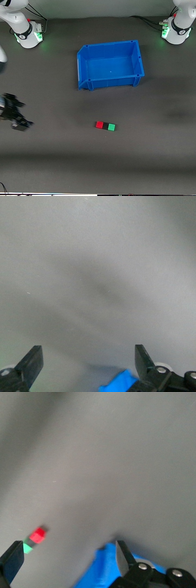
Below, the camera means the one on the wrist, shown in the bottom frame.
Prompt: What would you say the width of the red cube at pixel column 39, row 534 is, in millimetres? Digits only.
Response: 54

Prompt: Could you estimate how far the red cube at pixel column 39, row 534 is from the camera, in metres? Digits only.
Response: 0.555

